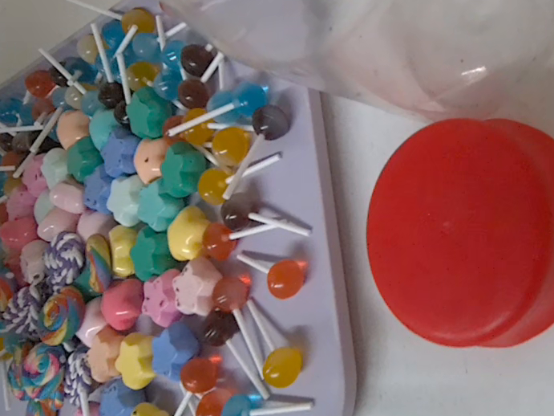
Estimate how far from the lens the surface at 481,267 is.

145 mm

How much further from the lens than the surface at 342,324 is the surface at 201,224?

64 mm

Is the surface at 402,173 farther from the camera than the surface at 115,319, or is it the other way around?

the surface at 115,319

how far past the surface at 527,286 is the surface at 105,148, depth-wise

175 mm

